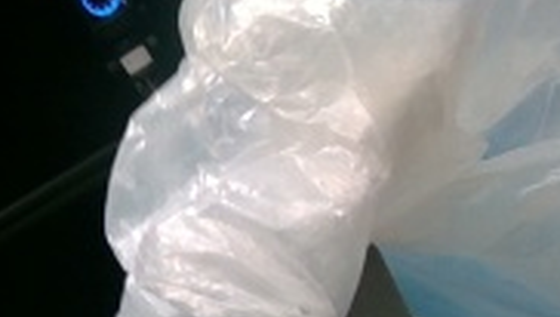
* **the surface at 503,47–the surface at 293,263 distance (cm):** 6
* **the surface at 293,263 distance from lens (cm):** 9
* **the surface at 389,75 or the surface at 60,229 nearer camera:** surface at 389,75
* **the surface at 506,143 vs the surface at 16,229 closest:** surface at 506,143
* **viewer distance to the surface at 496,290 (cm):** 13
* **the surface at 503,47 distance to camera (cm):** 12
* **measured distance the surface at 496,290 to the surface at 60,229 (cm):** 88
